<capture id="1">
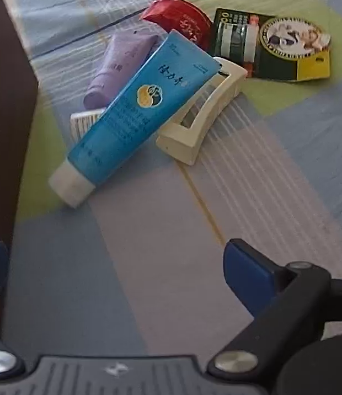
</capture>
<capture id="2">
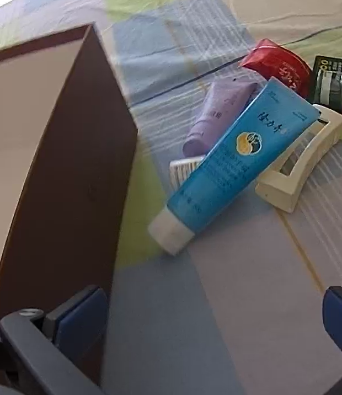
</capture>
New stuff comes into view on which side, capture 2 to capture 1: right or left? Right.
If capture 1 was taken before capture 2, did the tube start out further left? Yes.
